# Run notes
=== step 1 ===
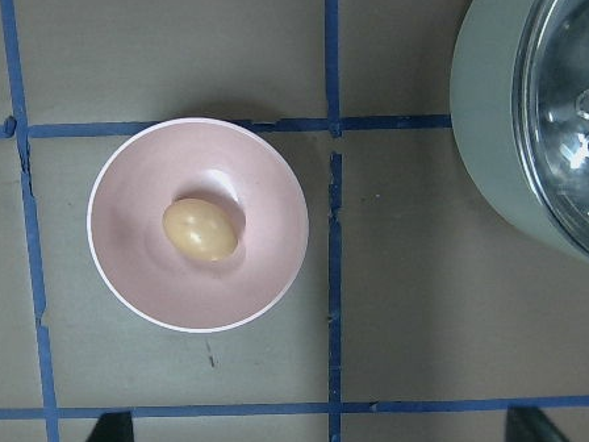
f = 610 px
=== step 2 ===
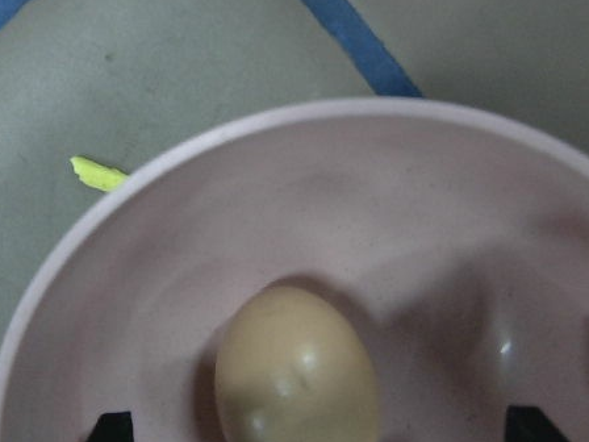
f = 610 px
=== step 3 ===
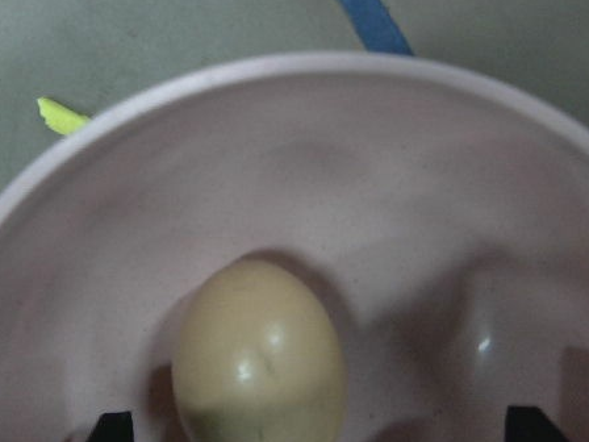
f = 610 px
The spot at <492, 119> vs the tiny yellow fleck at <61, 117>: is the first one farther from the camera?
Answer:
no
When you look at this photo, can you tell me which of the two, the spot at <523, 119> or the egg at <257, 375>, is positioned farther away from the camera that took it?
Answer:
Looks like the egg at <257, 375>.
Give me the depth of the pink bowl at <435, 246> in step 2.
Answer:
Its depth is about 0.172m.
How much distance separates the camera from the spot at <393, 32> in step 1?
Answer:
Its depth is about 0.449m.
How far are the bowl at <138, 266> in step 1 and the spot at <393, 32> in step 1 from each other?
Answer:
About 0.255m apart.
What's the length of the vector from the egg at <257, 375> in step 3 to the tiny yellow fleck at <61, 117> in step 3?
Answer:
0.086m
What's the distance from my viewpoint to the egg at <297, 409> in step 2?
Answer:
Looks like 0.153m.
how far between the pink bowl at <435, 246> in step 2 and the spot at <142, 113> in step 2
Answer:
It comes to 0.092m.
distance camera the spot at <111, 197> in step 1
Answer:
About 0.422m.
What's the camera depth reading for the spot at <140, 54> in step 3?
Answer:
It's 0.160m away.
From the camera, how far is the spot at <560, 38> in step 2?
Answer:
0.173m, roughly.
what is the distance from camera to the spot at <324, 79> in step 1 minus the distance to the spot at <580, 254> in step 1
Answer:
The spot at <324, 79> in step 1 sits 0.089m further back.
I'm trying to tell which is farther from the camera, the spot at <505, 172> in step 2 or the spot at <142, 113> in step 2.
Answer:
The spot at <142, 113> in step 2 is more distant.
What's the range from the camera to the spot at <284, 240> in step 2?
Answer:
Somewhere near 0.172m.
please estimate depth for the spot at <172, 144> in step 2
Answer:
Around 0.178m.
